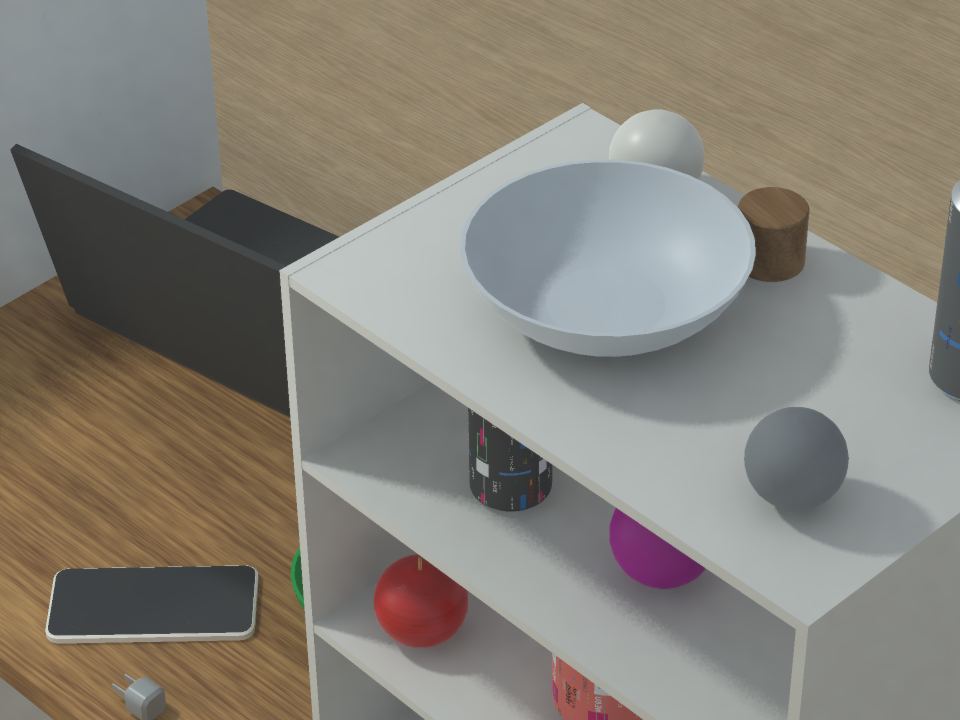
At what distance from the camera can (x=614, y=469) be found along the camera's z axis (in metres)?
1.459

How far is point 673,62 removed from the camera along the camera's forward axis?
4017 millimetres

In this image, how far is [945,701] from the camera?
1.537 meters

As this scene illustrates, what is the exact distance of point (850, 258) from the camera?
5.276 feet

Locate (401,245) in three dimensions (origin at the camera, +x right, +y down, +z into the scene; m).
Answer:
(-0.049, -0.071, 1.623)

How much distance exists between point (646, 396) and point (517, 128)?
2402 millimetres

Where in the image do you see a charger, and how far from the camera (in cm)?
(143, 697), 192.2 cm

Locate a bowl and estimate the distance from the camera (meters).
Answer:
(607, 255), 1.604 meters

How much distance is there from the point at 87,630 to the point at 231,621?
0.111m

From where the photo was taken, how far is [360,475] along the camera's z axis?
5.522ft

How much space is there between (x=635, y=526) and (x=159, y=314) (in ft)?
2.502

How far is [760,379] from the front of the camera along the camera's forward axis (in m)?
1.519

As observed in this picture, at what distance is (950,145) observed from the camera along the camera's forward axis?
383.6cm

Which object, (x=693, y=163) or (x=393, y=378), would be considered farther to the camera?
(x=393, y=378)

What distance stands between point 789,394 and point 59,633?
2.387 ft

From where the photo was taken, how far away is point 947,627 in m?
1.489

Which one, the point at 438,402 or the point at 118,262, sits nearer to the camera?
the point at 438,402

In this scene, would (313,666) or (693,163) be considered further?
(313,666)

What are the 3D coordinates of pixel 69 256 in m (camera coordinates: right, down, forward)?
(-0.354, -0.089, 2.243)
